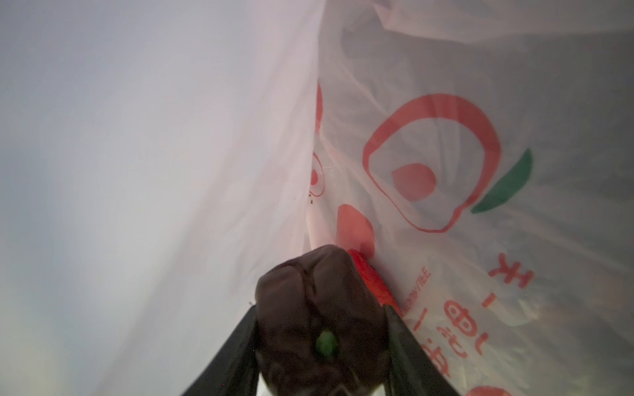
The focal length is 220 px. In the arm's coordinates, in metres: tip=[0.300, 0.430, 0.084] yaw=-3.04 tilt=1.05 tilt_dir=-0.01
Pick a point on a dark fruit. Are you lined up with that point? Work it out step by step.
Dark fruit: at (309, 291)
Spot straight below the gripper: (422, 267)
Error right in the picture ≈ 0.010 m (measured in the arm's xy plane; from this camera angle, the point appears left of the landing spot)
Error up in the picture ≈ 0.027 m (measured in the arm's xy plane; from this camera angle, the point appears below the landing spot)
Picture right, in the arm's axes = (cos(yaw), sin(yaw)) = (cos(-3.04), sin(-3.04)) = (-0.995, -0.101)
Picture up, in the arm's axes = (-sin(yaw), cos(yaw)) = (0.101, -0.995)
Move = error right × picture right + error up × picture up = 0.010 × (-0.995, -0.101) + 0.027 × (0.101, -0.995) = (-0.007, -0.028) m
New position = tip + move = (0.300, 0.430) + (-0.007, -0.028) = (0.293, 0.402) m
Distance to move = √((-0.007)² + (-0.028)²) = 0.029 m
Lined up (within 0.02 m)? 0.029 ≥ 0.02, so no
